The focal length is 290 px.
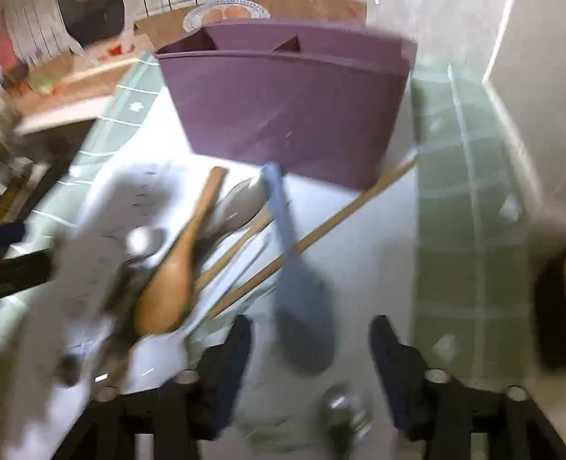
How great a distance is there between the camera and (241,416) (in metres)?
0.129

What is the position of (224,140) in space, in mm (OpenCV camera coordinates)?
(-48, -74, 224)

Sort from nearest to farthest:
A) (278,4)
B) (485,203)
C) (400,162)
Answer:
(485,203) → (400,162) → (278,4)

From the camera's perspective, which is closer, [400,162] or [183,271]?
[183,271]

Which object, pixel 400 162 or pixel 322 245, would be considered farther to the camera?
pixel 400 162

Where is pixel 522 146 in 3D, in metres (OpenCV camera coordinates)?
(0.186, -0.071, 0.160)

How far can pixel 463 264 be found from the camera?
0.533ft

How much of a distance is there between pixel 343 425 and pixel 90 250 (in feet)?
0.749

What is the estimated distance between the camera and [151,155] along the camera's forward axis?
0.838 feet

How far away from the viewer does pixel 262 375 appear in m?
0.142

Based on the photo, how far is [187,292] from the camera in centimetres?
16.6

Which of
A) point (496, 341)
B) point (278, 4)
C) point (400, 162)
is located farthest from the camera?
point (278, 4)

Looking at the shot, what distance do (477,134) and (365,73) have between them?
0.410 feet

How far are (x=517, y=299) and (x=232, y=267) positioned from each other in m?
0.186

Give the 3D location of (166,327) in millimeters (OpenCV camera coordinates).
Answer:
(-72, 57, 155)

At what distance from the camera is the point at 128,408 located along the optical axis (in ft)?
0.203

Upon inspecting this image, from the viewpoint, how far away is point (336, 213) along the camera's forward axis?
198 mm

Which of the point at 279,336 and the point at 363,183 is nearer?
the point at 279,336

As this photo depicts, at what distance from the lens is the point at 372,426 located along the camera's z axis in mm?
119

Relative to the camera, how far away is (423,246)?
0.578 ft

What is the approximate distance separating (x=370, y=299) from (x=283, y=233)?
2.84 inches

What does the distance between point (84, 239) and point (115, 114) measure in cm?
17.2

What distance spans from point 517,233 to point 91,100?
61.3 cm
